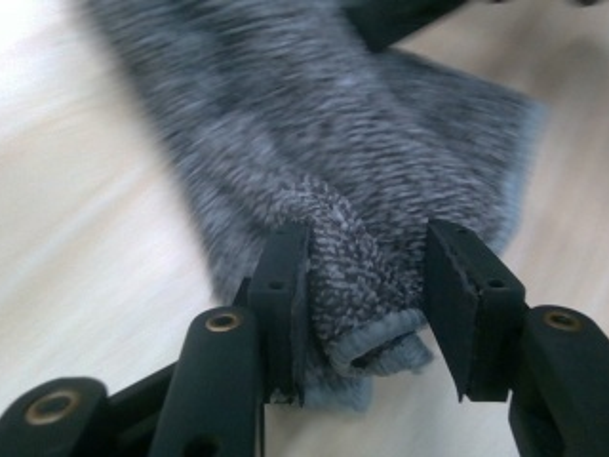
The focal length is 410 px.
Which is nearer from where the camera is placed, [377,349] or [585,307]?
[377,349]

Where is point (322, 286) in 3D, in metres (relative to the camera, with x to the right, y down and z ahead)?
(0.004, 0.013, 0.093)

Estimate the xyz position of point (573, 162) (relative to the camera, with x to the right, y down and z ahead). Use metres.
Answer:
(0.113, -0.027, 0.165)

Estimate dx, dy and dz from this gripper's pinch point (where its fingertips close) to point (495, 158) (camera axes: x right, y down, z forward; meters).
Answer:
(0.044, -0.030, 0.015)

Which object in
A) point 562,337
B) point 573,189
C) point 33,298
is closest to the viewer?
point 562,337

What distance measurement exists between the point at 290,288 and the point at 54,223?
8.9cm

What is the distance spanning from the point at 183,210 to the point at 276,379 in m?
0.067

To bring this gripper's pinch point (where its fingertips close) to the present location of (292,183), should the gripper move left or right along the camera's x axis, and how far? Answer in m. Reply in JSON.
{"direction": "left", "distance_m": 0.020}

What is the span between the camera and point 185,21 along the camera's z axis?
4.44 inches

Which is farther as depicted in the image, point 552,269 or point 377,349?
point 552,269

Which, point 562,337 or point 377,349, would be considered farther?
point 377,349

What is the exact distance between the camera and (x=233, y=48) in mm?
111

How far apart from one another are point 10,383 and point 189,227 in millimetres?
58

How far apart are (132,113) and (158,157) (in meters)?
0.024

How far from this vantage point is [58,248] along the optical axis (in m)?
0.120

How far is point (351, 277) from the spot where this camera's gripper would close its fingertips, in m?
0.020

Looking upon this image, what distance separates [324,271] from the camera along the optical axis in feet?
0.309

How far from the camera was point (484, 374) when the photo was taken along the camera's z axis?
71 mm

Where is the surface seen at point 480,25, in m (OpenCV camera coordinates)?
(0.082, -0.095, 0.188)

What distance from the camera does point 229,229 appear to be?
10.5cm

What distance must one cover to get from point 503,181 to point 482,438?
78mm

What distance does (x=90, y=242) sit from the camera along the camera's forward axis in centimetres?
12.2

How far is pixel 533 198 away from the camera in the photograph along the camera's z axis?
154 millimetres

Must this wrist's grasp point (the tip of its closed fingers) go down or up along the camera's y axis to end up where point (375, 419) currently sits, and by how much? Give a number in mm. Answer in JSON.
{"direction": "down", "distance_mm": 46}

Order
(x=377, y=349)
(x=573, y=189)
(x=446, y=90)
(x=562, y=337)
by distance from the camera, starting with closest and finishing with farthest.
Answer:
(x=562, y=337) < (x=377, y=349) < (x=446, y=90) < (x=573, y=189)

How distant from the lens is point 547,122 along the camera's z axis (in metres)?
0.172

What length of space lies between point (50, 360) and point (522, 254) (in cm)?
15.0
